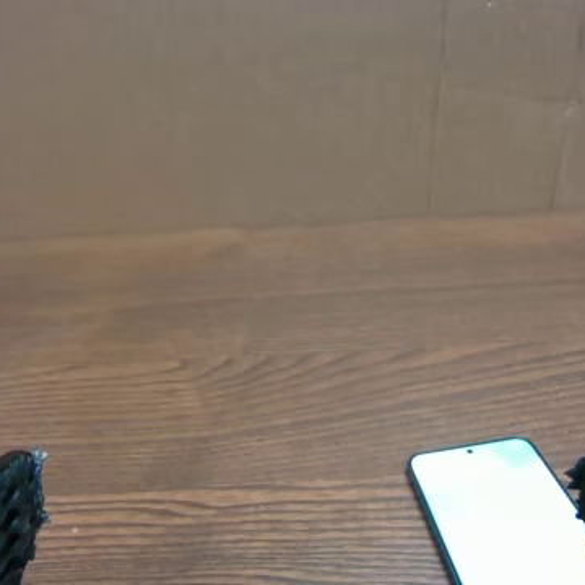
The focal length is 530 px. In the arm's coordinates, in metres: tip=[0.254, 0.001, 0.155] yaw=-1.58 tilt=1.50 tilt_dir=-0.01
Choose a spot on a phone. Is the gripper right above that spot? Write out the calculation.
Phone: at (511, 535)
Going straight down, the gripper lands: below the picture
Error right in the picture: about 0.101 m
Error up in the picture: about 0.099 m
Picture right, in the arm's axes = (cos(yaw), sin(yaw)) = (cos(-1.58), sin(-1.58)) = (-0.009, -1.000)
Picture up, in the arm's axes = (-sin(yaw), cos(yaw)) = (1.000, -0.009)
Move = error right * picture right + error up * picture up = 0.101 * (-0.009, -1.000) + 0.099 * (1.000, -0.009) = (0.098, -0.102) m
New position = tip + move = (0.254, 0.001) + (0.098, -0.102) = (0.352, -0.101) m
Distance to move = sqrt(0.098^2 + (-0.102)^2) = 0.141 m
Lined up (within 0.02 m)? 0.141 >= 0.02, so no
